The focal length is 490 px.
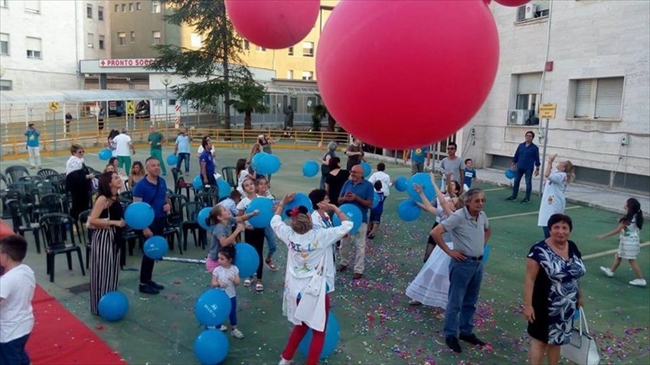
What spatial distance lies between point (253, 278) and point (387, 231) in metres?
3.60

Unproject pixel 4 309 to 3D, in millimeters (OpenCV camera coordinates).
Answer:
(-2213, 877, 3406)

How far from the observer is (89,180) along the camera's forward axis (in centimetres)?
855

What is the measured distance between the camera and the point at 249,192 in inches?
240

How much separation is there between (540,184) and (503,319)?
9.84 meters

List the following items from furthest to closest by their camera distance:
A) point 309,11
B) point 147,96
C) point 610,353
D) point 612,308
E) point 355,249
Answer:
point 147,96, point 355,249, point 612,308, point 610,353, point 309,11

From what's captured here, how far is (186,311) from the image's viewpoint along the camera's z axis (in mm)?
5637

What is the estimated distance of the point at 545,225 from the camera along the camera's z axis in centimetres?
810

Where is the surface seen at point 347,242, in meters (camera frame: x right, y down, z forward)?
(0.32, 0.87, 7.12)

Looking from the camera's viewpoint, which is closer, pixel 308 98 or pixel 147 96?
pixel 147 96

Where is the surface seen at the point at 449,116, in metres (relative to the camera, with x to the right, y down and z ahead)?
(0.52, -0.27, 2.04)

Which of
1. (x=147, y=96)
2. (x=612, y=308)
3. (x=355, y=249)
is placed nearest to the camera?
(x=612, y=308)

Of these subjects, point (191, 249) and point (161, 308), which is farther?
point (191, 249)

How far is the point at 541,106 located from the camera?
12398 mm

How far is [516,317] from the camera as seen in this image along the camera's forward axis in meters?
5.72

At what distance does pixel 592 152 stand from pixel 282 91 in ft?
82.8

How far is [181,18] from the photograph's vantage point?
97.5 feet

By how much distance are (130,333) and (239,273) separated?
1339 mm

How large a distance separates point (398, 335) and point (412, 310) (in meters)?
0.72

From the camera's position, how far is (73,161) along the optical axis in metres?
8.54

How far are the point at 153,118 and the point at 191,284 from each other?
2867 centimetres

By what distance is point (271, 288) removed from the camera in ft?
21.0

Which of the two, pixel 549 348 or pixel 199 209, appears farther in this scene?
pixel 199 209
